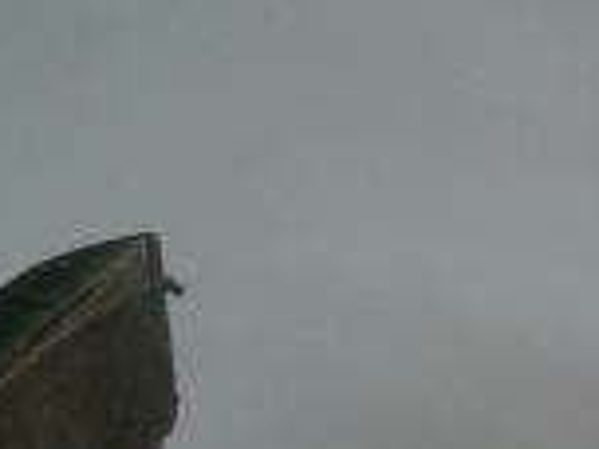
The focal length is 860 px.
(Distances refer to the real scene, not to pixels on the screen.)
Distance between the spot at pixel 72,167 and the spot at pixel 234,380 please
10.7 centimeters
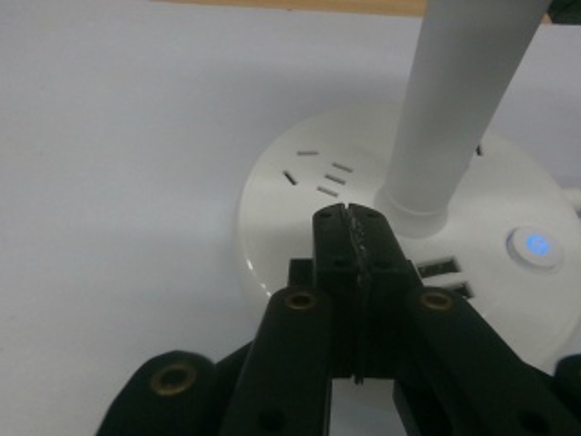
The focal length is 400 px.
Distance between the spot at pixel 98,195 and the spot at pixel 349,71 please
15.0 centimeters
